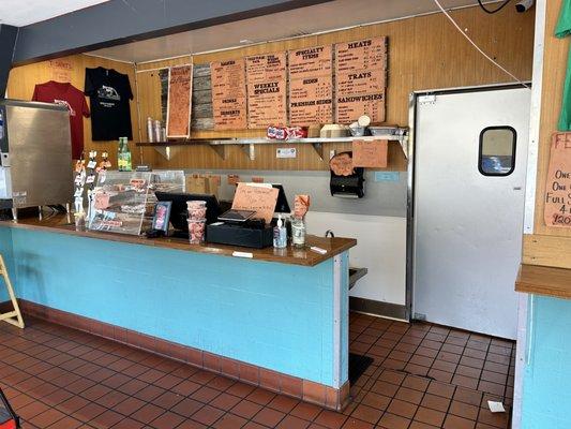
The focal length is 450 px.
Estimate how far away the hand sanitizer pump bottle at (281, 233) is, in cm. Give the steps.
Endpoints: (280, 214), (280, 249)
Actual span: about 20.1 cm
Span in the image = 249 - 214 = 35 px
Distance from the camera = focal length * actual span / span in the image = 450 * 20.1 / 35 = 258.4 cm
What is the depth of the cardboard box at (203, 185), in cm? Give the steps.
Endpoints: (186, 181), (220, 186)
Actual span: about 36.9 cm
Span in the image = sqrt((220 - 186)^2 + (186 - 181)^2) = 34 px
Distance from the camera = focal length * actual span / span in the image = 450 * 36.9 / 34 = 488.4 cm
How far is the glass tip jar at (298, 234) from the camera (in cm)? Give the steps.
Endpoints: (298, 217), (299, 247)
Actual span: about 17.3 cm
Span in the image = sqrt((299 - 298)^2 + (247 - 217)^2) = 30 px
Distance from the camera = focal length * actual span / span in the image = 450 * 17.3 / 30 = 259.5 cm
